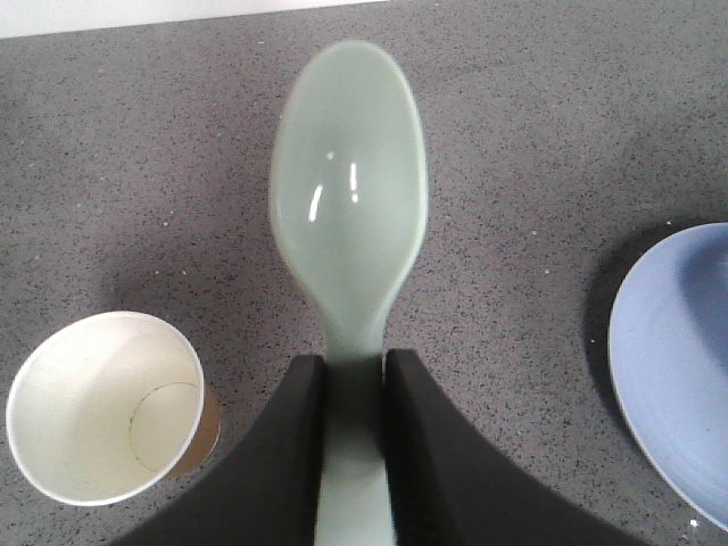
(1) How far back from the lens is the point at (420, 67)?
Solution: 51.3 cm
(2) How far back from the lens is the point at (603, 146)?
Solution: 48.1 cm
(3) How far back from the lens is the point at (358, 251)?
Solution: 12.4 cm
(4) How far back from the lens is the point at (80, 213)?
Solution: 45.0 cm
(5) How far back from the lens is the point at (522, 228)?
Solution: 44.9 cm
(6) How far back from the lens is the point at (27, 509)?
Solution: 36.6 cm
